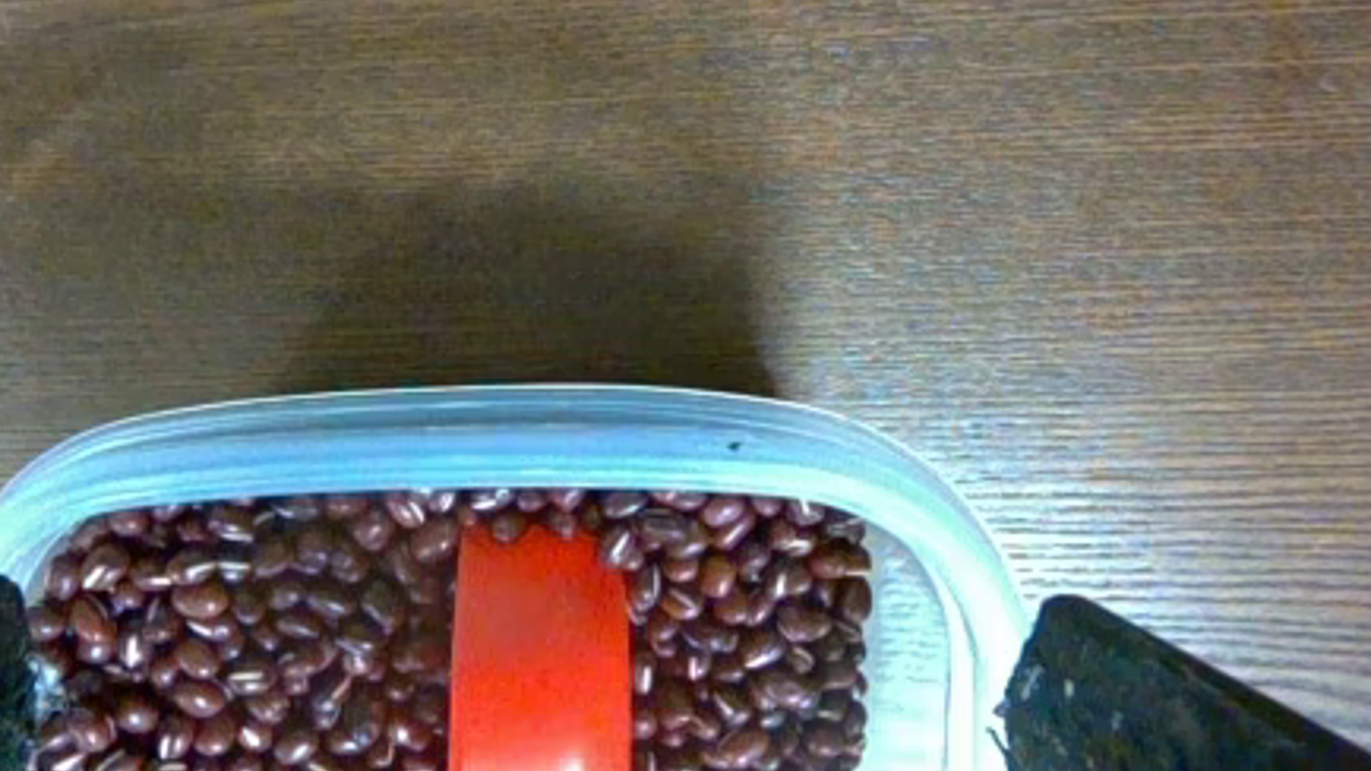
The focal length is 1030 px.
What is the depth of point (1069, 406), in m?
0.208
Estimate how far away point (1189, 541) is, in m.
0.212
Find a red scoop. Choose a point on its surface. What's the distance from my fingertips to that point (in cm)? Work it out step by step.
Where the fingertips would meet: at (535, 638), depth ≈ 9.5 cm
Red scoop: at (541, 624), depth ≈ 16.2 cm
Forward = object depth − fingertip depth = 16.2 − 9.5 = 6.7 cm
Right of the fingertips ≈ 0.1 cm
Down from the fingertips ≈ 2.3 cm
Distance = √(forward² + right² + down²) = √(6.7² + 0.1² + 2.3²) = 7.1 cm
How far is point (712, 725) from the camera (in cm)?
17.6
